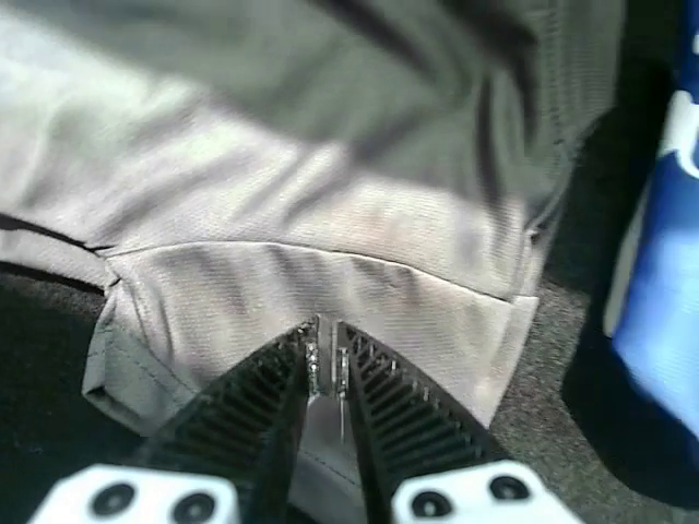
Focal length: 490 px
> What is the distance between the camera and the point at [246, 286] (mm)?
171 mm.
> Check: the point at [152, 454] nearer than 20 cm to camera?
Yes.
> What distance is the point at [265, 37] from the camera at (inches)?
7.0 in.
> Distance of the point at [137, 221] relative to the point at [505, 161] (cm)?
13.5 cm.
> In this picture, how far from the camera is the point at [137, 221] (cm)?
17.2 cm.
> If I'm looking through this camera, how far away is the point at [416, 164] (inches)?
7.3 in.
